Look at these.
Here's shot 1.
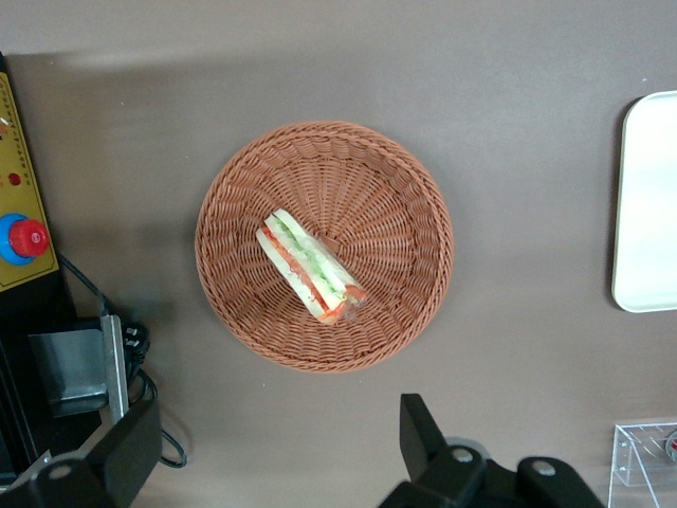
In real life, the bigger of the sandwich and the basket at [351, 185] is the basket.
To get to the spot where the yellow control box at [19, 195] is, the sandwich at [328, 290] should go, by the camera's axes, 35.8 centimetres to the left, 10.5 centimetres up and 6.1 centimetres forward.
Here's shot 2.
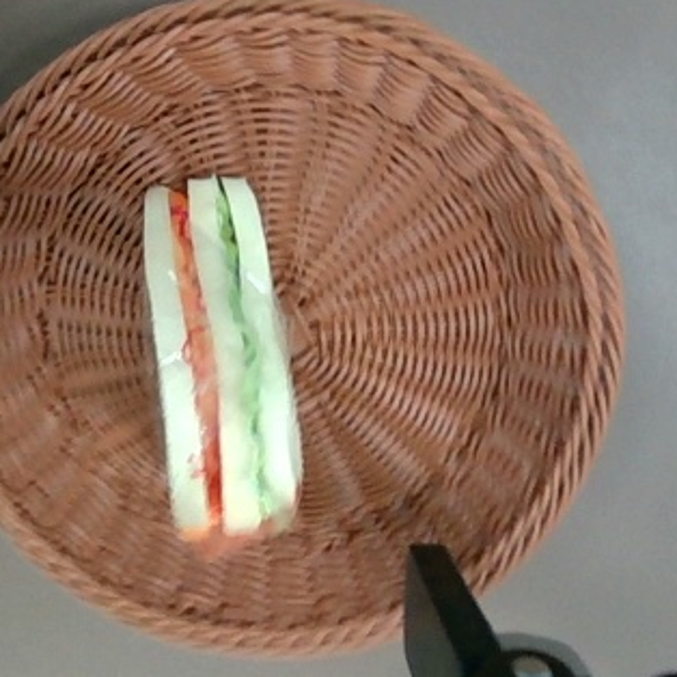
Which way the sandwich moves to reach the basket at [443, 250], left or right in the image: right.
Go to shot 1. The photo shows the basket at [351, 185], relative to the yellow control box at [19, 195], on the right.
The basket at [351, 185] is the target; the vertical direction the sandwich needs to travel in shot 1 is up.
